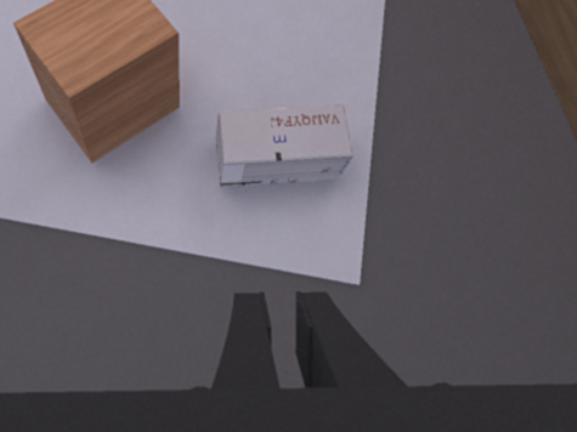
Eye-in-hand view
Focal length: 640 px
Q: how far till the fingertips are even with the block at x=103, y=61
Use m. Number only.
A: 0.157
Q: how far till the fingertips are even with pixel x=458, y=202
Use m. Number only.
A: 0.207
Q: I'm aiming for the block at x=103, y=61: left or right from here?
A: left
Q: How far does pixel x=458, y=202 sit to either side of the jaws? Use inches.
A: right: 4.8
